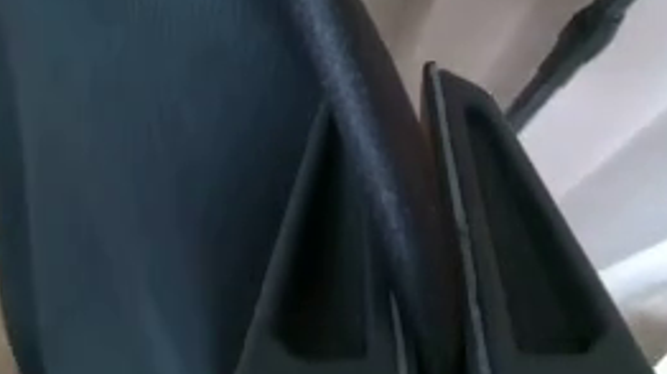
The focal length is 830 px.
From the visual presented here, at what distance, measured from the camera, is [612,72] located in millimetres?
913

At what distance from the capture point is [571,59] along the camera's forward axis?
60.3cm

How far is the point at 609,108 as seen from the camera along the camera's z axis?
991 millimetres

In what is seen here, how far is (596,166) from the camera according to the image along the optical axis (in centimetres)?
113.2
